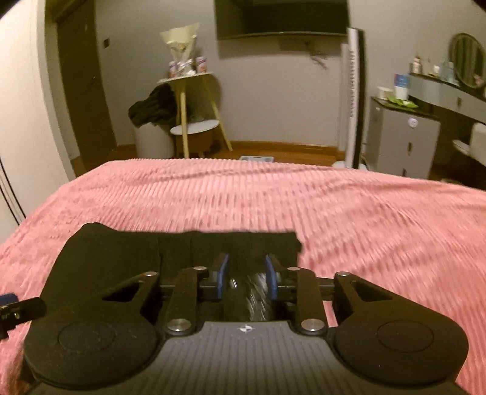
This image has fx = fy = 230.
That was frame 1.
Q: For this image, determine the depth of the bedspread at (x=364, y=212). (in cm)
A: Roughly 33.9 cm.
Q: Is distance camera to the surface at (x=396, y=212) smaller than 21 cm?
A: No.
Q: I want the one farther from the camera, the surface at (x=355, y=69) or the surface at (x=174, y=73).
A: The surface at (x=174, y=73).
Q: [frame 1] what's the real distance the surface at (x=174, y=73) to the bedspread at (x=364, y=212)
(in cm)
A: Roughly 152.7 cm.
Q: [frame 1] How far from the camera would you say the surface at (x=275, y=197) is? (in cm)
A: Roughly 40.0 cm.
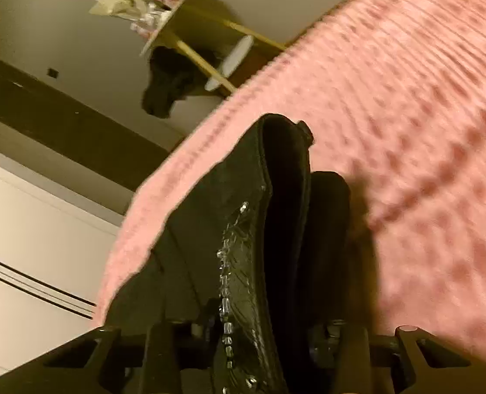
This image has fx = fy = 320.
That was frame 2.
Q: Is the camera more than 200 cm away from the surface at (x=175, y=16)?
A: No.
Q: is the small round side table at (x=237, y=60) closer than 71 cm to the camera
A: No.
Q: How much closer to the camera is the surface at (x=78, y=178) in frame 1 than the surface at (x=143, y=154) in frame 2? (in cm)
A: 222.2 cm.
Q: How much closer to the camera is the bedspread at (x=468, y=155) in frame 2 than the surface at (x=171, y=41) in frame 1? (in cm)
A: 116.3 cm.
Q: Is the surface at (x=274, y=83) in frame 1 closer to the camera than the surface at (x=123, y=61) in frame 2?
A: Yes.
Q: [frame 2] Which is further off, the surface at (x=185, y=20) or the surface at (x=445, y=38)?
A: The surface at (x=185, y=20).
